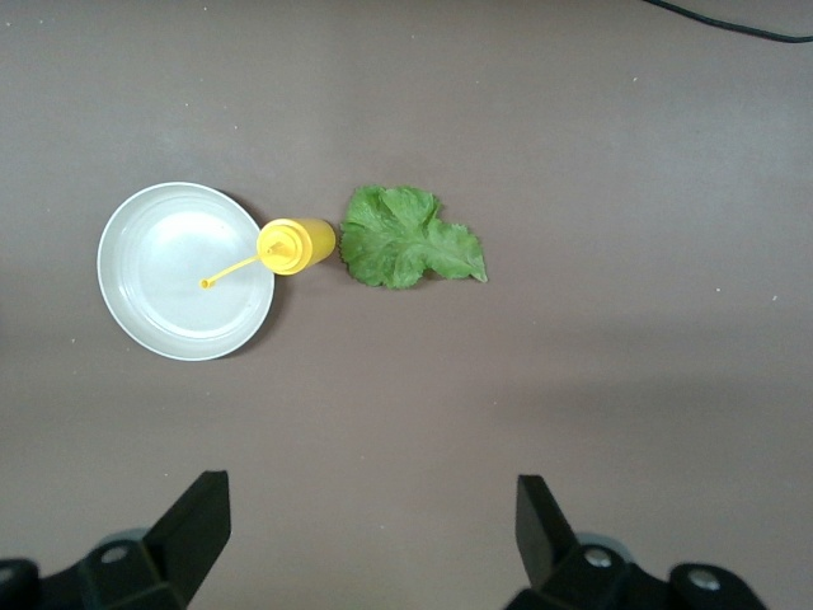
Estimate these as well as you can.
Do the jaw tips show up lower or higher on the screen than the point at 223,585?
The jaw tips are higher in the photo.
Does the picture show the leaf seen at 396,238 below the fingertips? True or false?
False.
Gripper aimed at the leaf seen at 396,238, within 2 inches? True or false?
False.
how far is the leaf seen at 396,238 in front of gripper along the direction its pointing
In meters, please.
I'd say 0.391 meters.
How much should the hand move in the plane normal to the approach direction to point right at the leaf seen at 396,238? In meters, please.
Go 0.001 meters right and 0.091 meters up.
